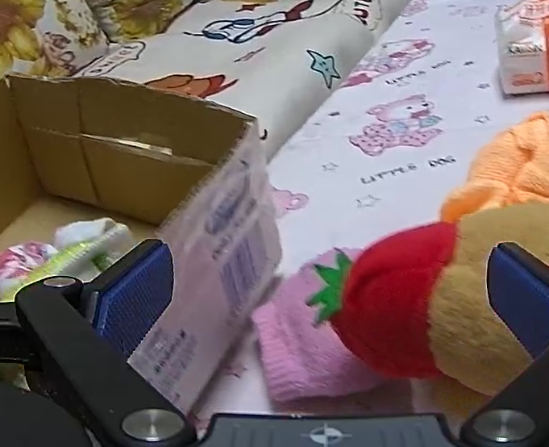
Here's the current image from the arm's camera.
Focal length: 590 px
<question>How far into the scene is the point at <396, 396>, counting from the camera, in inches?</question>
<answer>9.5</answer>
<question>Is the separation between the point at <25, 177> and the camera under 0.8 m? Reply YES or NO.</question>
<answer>YES.</answer>
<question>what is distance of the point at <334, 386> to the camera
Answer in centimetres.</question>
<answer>24.0</answer>
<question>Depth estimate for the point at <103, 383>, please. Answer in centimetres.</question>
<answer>7.4</answer>
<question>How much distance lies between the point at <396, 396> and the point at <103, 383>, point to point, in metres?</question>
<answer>0.188</answer>
